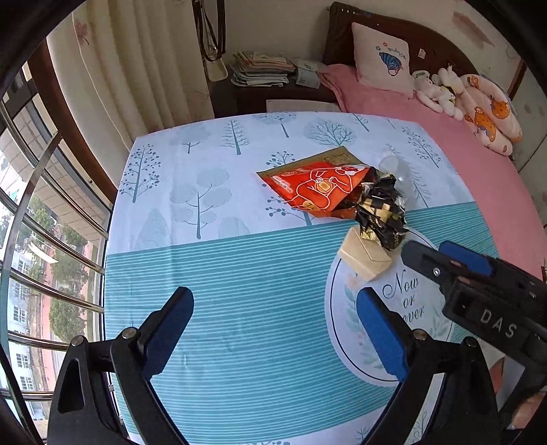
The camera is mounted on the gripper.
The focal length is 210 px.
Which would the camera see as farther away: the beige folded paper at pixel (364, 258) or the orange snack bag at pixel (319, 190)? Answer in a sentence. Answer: The orange snack bag, it's more distant.
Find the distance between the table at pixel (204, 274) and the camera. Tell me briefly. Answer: About 21.0cm from the camera.
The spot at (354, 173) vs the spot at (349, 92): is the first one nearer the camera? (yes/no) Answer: Yes
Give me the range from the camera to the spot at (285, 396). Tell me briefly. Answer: Roughly 15.6cm from the viewpoint.
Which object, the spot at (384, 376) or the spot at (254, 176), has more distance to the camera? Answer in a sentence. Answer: The farther one is the spot at (254, 176).
